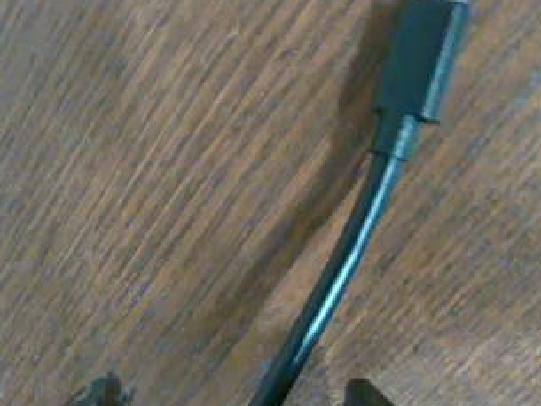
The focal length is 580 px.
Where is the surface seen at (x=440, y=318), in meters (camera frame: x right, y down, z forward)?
(0.030, 0.021, 0.106)

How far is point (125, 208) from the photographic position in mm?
121

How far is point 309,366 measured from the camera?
11.4 centimetres

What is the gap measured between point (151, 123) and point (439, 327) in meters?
0.068

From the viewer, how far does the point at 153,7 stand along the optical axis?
0.114 m

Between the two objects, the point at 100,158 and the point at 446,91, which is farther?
the point at 100,158

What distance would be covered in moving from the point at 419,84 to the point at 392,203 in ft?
0.073

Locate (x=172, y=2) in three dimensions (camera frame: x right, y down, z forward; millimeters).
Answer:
(-19, -40, 113)

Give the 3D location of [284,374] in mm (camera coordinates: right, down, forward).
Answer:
(2, 30, 100)

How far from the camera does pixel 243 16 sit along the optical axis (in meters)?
0.109

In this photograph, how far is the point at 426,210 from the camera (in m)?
0.104

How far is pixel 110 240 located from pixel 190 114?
3.3 centimetres

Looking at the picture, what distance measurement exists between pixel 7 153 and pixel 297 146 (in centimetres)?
6.8

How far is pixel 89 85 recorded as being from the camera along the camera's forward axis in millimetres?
120

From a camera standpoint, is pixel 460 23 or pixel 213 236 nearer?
pixel 460 23

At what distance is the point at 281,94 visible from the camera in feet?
0.357

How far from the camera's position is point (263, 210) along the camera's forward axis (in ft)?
0.369

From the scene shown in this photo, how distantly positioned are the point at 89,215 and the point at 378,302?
0.064 m

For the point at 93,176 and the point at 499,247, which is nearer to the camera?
the point at 499,247

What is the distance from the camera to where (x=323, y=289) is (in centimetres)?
9.9
